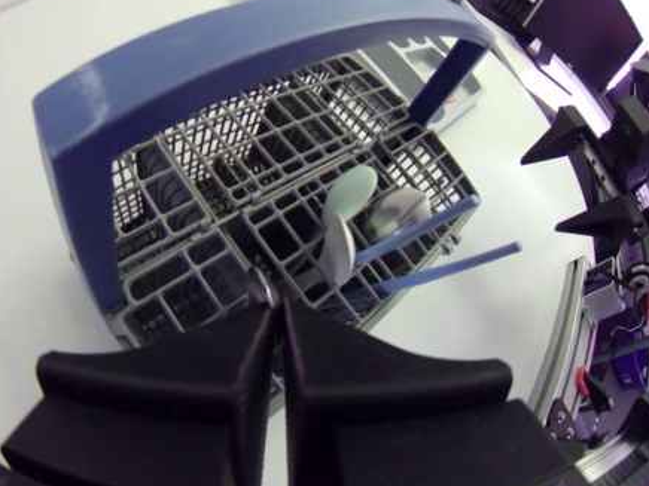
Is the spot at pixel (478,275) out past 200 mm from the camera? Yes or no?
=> Yes
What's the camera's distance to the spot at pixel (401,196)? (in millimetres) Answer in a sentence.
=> The camera depth at the spot at pixel (401,196) is 156 mm.
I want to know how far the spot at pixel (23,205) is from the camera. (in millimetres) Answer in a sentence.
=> The spot at pixel (23,205) sits 191 mm from the camera.
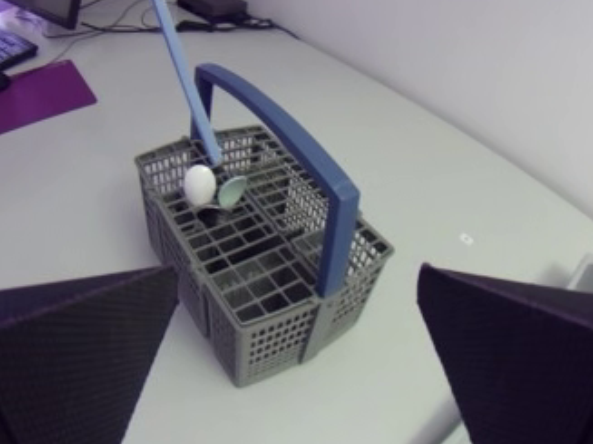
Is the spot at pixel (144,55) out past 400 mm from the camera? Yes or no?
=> Yes
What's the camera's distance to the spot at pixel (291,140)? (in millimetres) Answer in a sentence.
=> The camera depth at the spot at pixel (291,140) is 260 mm.
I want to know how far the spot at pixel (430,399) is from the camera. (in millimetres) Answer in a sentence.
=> The spot at pixel (430,399) sits 361 mm from the camera.
